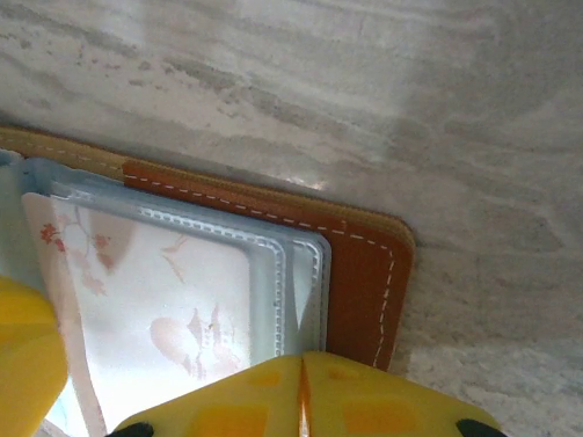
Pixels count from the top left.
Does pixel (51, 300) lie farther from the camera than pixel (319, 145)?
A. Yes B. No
A
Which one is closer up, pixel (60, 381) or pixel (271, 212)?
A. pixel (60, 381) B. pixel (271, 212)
B
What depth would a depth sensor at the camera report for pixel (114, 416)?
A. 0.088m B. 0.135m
B
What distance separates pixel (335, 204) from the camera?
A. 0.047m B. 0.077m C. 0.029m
B
